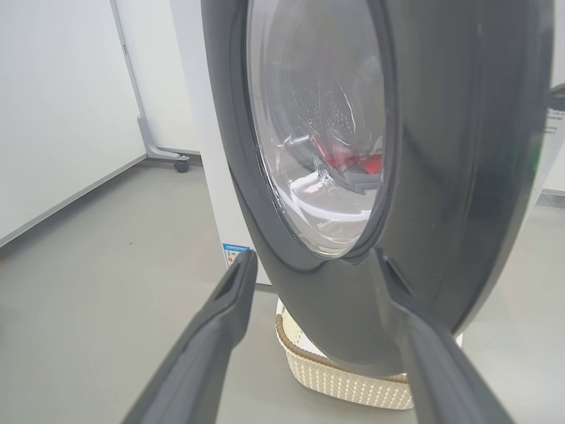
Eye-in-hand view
The direct distance between the surface at [548, 391] and the surface at [8, 86] works out to 146.5 centimeters.
For the surface at [188, 40] versus the surface at [8, 86], the deeper object is the surface at [8, 86].
Seen from the camera, the surface at [339, 391] lies at a depth of 45.0 centimeters.
The real-world distance between the surface at [188, 40] and the surface at [339, 391] is approximately 60.4 centimeters.
Checking the surface at [553, 325] against the surface at [548, 391], the one with less depth is the surface at [548, 391].
Measured from the camera, the surface at [175, 219] is 102.9 centimeters away.
The range from the camera to the surface at [102, 169] is 114.4 centimeters.
